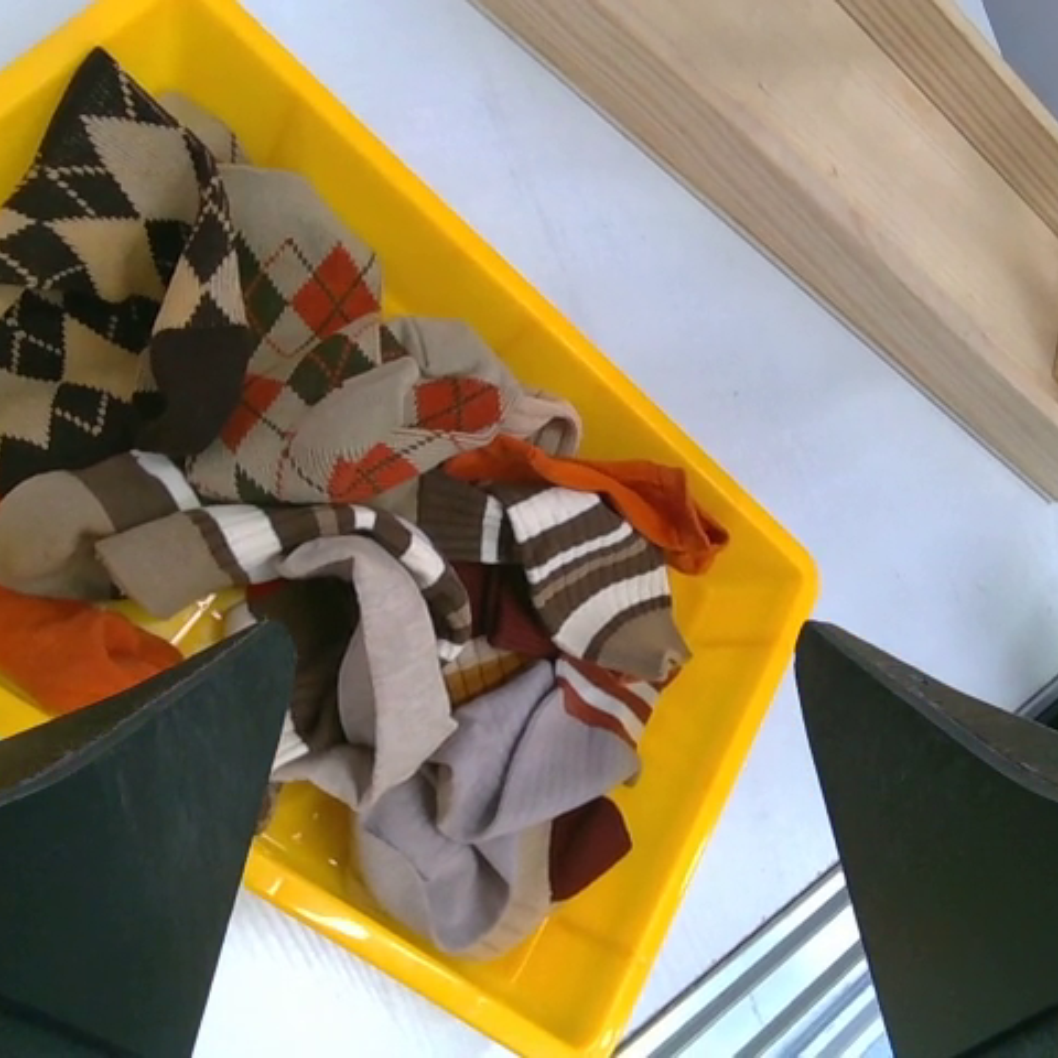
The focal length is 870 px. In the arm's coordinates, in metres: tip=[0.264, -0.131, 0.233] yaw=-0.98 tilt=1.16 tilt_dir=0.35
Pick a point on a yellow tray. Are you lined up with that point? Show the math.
Yellow tray: pixel (556, 997)
Where the gripper would land, going straight down: (276, 693)
Error right in the image ~ 0.109 m
Error up in the image ~ -0.120 m
Image right, in the arm's axes = (cos(yaw), sin(yaw)) = (cos(-0.98), sin(-0.98)) = (0.557, -0.830)
Image up, in the arm's axes = (-sin(yaw), cos(yaw)) = (0.830, 0.557)
Move = error right * image right + error up * image up = 0.109 * (0.557, -0.830) + (-0.120) * (0.830, 0.557) = (-0.039, -0.157) m
New position = tip + move = (0.264, -0.131) + (-0.039, -0.157) = (0.225, -0.288) m
Length of the move = sqrt((-0.039)**2 + (-0.157)**2) = 0.162 m
Lined up (within 0.02 m)? 0.162 >= 0.02, so no
